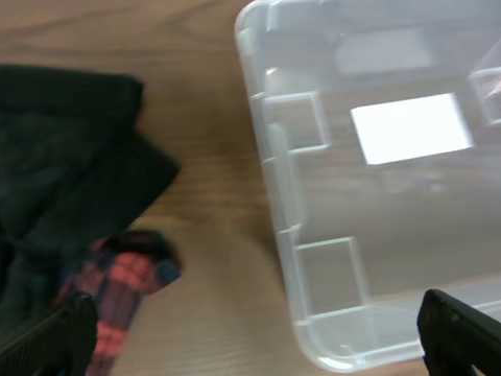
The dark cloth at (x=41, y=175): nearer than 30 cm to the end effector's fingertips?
yep
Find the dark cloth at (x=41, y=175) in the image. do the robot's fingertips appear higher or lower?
lower
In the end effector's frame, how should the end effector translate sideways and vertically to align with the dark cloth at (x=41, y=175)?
left 17.2 cm and down 4.0 cm
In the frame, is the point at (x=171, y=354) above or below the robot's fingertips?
below
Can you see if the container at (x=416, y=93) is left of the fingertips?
nope
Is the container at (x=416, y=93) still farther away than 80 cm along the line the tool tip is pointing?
nope
